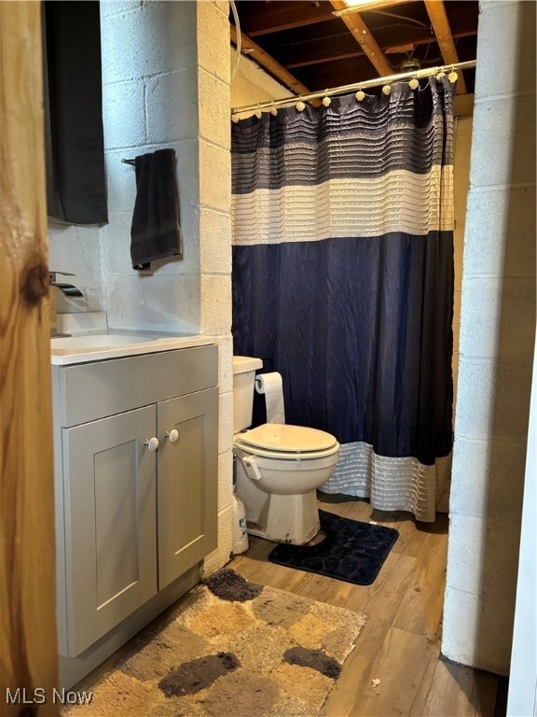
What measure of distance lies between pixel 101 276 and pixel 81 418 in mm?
883

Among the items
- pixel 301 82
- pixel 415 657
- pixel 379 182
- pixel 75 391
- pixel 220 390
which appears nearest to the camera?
pixel 75 391

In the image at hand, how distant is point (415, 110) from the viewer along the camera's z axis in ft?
7.34

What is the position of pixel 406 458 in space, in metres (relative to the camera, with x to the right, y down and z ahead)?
(0.67, 0.49, 2.40)

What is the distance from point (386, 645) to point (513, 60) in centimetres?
167

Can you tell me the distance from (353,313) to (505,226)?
47.7 inches

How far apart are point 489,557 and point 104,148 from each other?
1889 mm

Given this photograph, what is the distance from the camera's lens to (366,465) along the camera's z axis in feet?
8.43

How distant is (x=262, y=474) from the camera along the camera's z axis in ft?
6.84

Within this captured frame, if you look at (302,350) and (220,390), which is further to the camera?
(302,350)

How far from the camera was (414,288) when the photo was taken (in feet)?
7.54

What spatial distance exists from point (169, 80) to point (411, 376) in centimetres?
159

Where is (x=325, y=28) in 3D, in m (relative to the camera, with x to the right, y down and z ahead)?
(0.28, -1.63, 2.45)

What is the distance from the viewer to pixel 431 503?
231 cm

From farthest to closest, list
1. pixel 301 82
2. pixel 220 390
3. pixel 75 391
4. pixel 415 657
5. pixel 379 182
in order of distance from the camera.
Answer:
pixel 301 82 > pixel 379 182 > pixel 220 390 > pixel 415 657 > pixel 75 391

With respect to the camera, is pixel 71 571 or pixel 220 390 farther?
pixel 220 390

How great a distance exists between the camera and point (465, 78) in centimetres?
277

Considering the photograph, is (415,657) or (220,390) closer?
(415,657)

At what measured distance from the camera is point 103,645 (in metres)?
1.43

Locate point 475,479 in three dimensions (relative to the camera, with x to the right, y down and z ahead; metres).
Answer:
(0.58, 0.34, 1.38)

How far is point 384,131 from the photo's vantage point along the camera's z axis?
2312 millimetres

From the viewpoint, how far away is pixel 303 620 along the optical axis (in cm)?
162

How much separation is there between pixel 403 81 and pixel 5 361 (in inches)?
93.3
